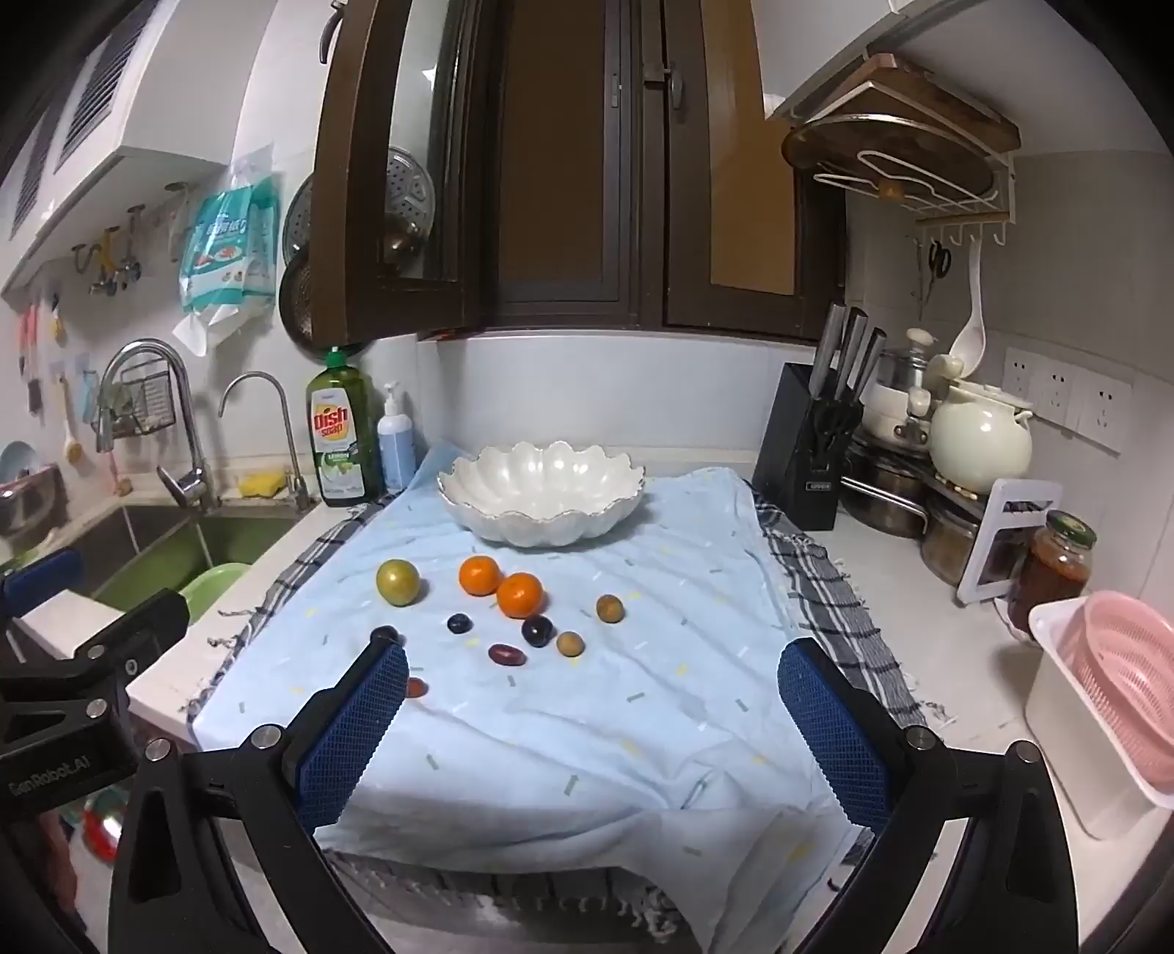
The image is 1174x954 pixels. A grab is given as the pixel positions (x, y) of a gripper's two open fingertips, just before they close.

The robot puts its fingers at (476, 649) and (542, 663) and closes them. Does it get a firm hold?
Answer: Yes

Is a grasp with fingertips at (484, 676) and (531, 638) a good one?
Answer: No

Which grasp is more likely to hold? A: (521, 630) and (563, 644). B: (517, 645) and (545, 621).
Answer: B

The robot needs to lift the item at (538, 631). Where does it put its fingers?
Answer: [[517, 653], [555, 618]]

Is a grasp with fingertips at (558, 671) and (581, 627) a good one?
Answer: Yes

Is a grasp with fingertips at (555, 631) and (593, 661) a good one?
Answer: No

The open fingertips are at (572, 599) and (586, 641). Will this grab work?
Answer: No

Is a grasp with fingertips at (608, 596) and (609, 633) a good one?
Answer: Yes

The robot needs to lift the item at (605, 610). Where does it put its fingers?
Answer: [[581, 600], [639, 627]]

